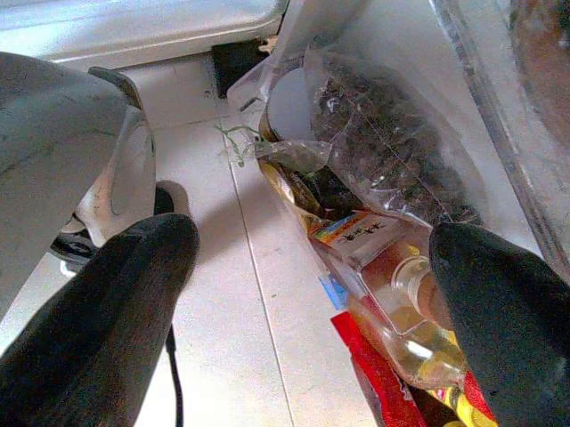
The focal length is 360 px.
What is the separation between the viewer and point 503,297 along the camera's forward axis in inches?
2.80

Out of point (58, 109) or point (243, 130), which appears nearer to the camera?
point (58, 109)

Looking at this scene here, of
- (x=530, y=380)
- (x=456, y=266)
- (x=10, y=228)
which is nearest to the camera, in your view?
(x=530, y=380)

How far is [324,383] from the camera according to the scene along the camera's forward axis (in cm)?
57.4

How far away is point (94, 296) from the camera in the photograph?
0.205 ft

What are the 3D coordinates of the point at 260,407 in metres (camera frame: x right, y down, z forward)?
(-0.040, 0.312, 0.565)

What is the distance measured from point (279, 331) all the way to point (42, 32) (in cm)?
49.9

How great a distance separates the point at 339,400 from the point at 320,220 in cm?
39.0

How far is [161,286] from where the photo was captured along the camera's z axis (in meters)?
0.078

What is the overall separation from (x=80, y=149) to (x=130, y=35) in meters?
0.346

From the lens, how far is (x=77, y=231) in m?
0.246

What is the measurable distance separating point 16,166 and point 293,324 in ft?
1.630

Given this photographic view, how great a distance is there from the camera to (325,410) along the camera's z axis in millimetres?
575

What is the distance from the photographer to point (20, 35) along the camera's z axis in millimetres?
396

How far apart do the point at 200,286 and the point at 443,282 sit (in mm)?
501

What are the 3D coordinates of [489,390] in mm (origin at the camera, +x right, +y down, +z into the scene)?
(44, 39, 77)

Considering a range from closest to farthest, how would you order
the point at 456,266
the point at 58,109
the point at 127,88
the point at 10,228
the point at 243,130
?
the point at 456,266, the point at 10,228, the point at 58,109, the point at 127,88, the point at 243,130

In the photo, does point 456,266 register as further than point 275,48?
No

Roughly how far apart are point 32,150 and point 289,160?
7.60 inches

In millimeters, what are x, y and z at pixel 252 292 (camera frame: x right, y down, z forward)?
(-52, 129, 564)

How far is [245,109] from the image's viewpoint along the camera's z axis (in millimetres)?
555

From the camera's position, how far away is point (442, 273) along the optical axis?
3.86 inches

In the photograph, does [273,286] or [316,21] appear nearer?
[316,21]
